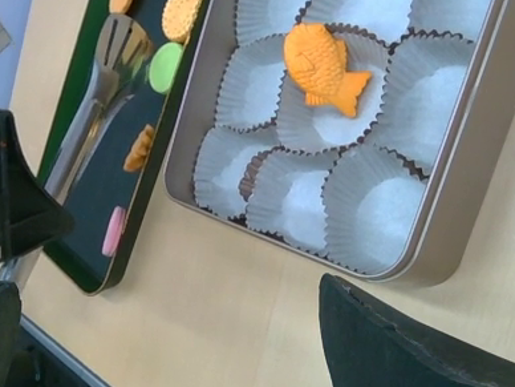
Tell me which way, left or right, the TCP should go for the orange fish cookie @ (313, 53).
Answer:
right
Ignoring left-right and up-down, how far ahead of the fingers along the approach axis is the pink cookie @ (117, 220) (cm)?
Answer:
21.5
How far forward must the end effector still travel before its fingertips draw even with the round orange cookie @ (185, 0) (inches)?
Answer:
13.4
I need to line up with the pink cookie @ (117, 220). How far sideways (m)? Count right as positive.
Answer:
-0.053
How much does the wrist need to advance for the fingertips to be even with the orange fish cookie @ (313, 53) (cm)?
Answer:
19.0
